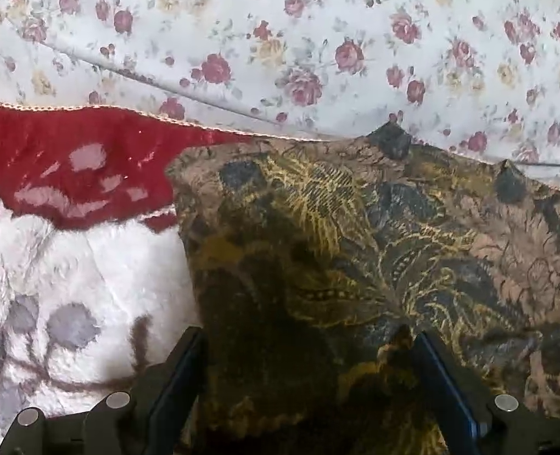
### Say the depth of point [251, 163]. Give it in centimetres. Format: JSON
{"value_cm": 18.4}

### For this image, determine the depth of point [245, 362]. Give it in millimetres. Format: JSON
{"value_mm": 113}

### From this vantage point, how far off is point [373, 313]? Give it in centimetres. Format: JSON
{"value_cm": 14.0}

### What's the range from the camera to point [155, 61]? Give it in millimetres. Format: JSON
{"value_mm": 249}

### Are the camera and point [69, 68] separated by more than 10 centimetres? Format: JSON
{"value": true}

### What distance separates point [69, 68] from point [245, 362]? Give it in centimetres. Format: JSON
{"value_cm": 29.4}

